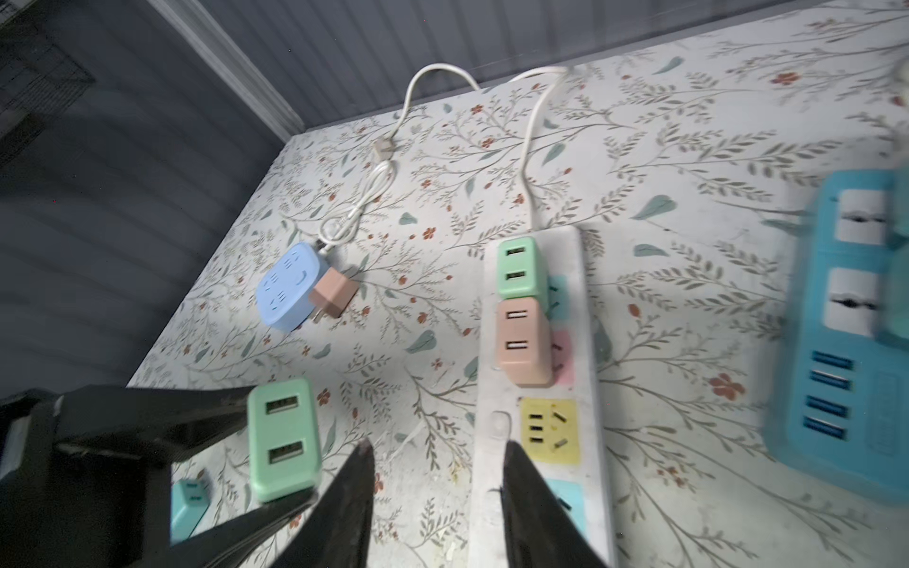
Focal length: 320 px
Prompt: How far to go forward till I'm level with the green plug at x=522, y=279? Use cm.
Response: Looks like 11.4 cm.

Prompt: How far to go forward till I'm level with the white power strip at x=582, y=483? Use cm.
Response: Looks like 4.5 cm.

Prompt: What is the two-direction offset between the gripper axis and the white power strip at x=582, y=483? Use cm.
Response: The gripper should go 8.1 cm to the right and 8.6 cm down.

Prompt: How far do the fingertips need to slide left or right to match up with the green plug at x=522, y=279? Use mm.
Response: 55 mm to the right, more or less.

